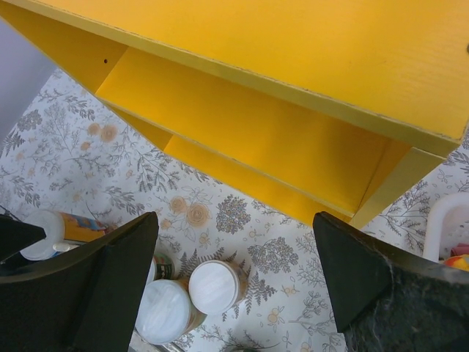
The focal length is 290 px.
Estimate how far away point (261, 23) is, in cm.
12.6
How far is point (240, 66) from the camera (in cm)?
12.2
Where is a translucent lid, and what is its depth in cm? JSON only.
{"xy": [163, 315], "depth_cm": 35.3}
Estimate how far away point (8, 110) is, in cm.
66.4
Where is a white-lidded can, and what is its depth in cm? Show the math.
Pixel: (217, 282)
Endpoints: (218, 260), (218, 314)
Size in the image = 314 − 260 = 54 px
Actual size ≈ 6.4 cm
Depth = focal length × actual size / size in the image = 290 × 6.4 / 54 = 34.4 cm
